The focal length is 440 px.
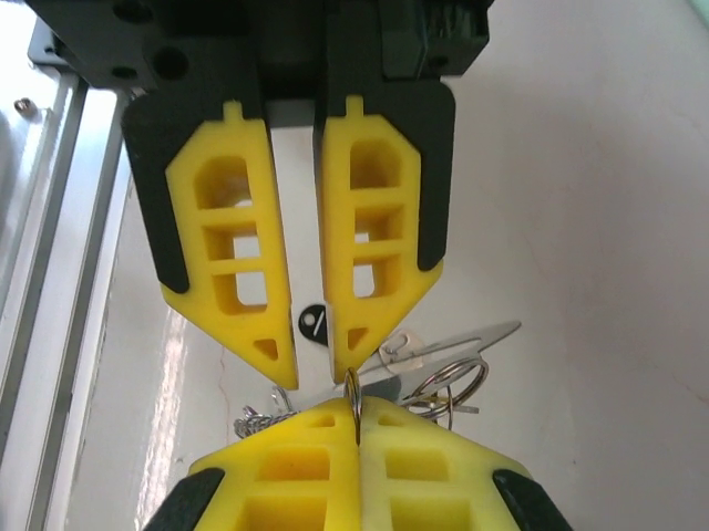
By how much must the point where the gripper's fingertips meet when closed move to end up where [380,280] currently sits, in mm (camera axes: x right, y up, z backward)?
(5, 30, -12)

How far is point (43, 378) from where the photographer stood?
240 mm

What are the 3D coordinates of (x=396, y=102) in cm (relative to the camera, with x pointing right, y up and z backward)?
(0.9, 3.3, -8.7)

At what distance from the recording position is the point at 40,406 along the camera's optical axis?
237 millimetres

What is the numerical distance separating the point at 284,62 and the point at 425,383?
0.641ft

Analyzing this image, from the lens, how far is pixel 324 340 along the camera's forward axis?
0.814ft

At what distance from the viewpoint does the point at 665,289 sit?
0.870 feet

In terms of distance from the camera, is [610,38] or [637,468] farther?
[610,38]

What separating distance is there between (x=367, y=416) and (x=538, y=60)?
312 mm

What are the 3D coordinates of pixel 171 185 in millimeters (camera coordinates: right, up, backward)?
(-35, 16, -85)

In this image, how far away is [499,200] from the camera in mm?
277

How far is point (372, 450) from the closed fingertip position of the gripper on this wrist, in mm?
25

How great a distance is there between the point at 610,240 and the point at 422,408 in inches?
6.28

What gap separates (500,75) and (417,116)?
9.94 inches

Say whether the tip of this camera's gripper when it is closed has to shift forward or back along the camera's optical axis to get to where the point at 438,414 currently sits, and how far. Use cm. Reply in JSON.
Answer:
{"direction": "forward", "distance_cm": 14.3}

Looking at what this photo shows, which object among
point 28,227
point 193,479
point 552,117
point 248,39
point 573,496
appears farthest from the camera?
point 552,117

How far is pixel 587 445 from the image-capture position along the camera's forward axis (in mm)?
240

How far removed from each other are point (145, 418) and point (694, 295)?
331 mm

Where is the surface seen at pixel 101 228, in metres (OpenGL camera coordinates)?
(-0.153, 0.023, -0.264)

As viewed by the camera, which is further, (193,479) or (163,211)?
(163,211)

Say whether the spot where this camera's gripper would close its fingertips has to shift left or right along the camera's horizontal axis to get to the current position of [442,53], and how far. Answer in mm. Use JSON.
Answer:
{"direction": "right", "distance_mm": 21}

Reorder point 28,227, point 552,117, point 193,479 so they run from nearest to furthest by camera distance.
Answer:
1. point 193,479
2. point 28,227
3. point 552,117

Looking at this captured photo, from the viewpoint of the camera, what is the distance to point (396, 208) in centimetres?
9.5

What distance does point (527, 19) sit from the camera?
314mm

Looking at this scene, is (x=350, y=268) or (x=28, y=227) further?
(x=28, y=227)

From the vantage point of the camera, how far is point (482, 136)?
0.288 metres

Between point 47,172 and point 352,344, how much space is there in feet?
0.877
